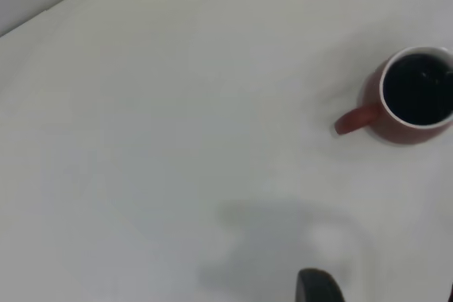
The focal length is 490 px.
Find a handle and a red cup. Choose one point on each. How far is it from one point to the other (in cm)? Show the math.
Handle: at (358, 118), depth: about 48.5 cm
Red cup: at (374, 114), depth: about 48.2 cm
Difference across the image: about 1.5 cm
Depth difference = 48.5 - 48.2 = 0.3 cm
Distance = sqrt(difference across the image^2 + depth difference^2) = sqrt(1.5^2 + 0.3^2) = 1.5 cm
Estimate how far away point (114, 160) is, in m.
0.61
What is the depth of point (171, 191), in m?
0.60
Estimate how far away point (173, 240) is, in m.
0.59
